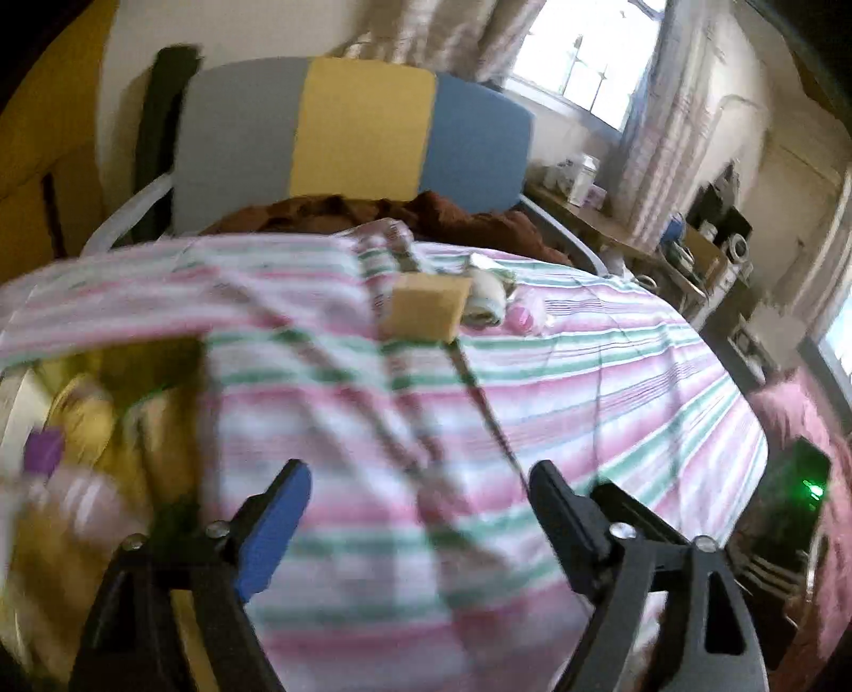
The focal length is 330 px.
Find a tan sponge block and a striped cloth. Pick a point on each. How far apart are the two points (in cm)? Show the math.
Tan sponge block: pixel (427, 304), depth ~ 28.8 cm
Striped cloth: pixel (418, 573), depth ~ 17.9 cm
Gap across the image ~ 18.7 cm
Depth gap = 28.8 - 17.9 = 10.9 cm
Straight-line distance = sqrt(gap across the image**2 + depth gap**2) = sqrt(18.7**2 + 10.9**2) = 21.6 cm
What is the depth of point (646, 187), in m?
1.098
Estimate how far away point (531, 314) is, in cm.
37.1
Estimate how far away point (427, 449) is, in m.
0.241
